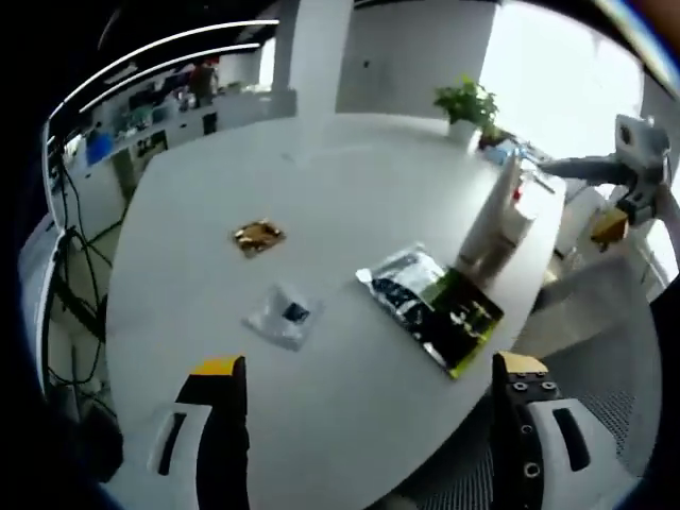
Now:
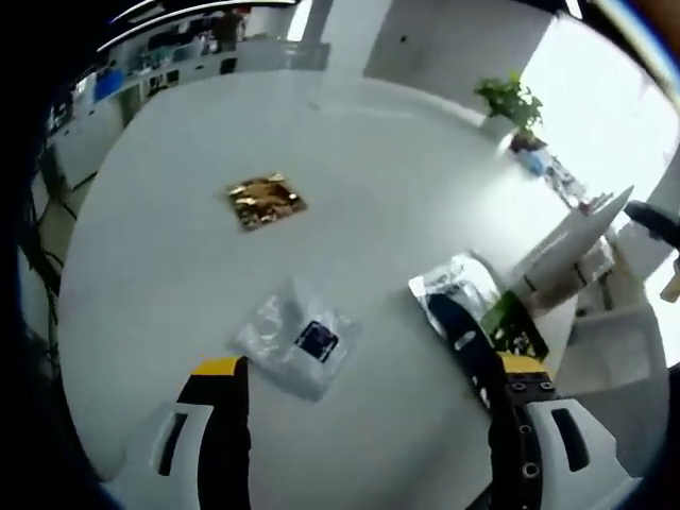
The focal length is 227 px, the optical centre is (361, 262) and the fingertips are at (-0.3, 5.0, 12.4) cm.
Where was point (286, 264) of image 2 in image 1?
[275, 274]
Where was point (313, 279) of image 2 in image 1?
[293, 280]
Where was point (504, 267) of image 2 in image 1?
[452, 251]
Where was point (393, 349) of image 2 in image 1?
[348, 316]
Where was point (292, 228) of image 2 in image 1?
[278, 252]
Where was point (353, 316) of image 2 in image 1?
[319, 298]
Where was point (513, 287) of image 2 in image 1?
[454, 264]
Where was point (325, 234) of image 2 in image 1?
[300, 252]
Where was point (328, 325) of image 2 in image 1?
[303, 305]
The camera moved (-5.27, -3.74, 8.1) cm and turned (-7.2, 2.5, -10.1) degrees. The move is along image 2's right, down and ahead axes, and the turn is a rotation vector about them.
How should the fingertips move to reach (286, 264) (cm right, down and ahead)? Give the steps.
In image 1: (275, 274)
Lens distortion: small
With the camera's turn undone = (275, 274) rotated by (7.2, -2.5, 10.1) degrees = (265, 229)
Parallax in y = 229 - 264 = -35 px
Pixels from centre = 229 - 262 = -33 px
Depth = (focal length * move down - pixels from centre * move ahead) / parallax = (227 * (-3.74) - (-33) * 8.1) / (-35) = (-848.98 - (-267.3)) / (-35) = -581.68 / (-35) = 16.6 cm
Right of the camera ~ -5.8 cm
Down from the camera ~ 0.2 cm
Offset = (right, down, depth) - fingertips = (-5.8, 0.2, 16.6) - (-0.3, 5.0, 12.4) = (-5.5, -4.8, 4.2) cm
Between the fingers? no
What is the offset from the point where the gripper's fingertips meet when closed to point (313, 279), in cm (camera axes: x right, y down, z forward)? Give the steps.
In image 1: (293, 280)
Lens distortion: small
With the camera's turn undone = (293, 280) rotated by (7.2, -2.5, 10.1) degrees = (282, 238)
Parallax in y = 238 - 279 = -41 px
Pixels from centre = 238 - 262 = -24 px
Depth = (focal length * move down - pixels from centre * move ahead) / parallax = (227 * (-3.74) - (-24) * 8.1) / (-41) = (-848.98 - (-194.4)) / (-41) = -654.58 / (-41) = 16.0 cm
Right of the camera = (x - centre x) * depth / focal length = (313 - 361) * 16.0 / 227 = -3.4 cm
Down from the camera = (y - centre y) * depth / focal length = (279 - 262) * 16.0 / 227 = 1.2 cm
Offset = (right, down, depth) - fingertips = (-3.4, 1.2, 16.0) - (-0.3, 5.0, 12.4) = (-3.1, -3.8, 3.6) cm
Between the fingers? no
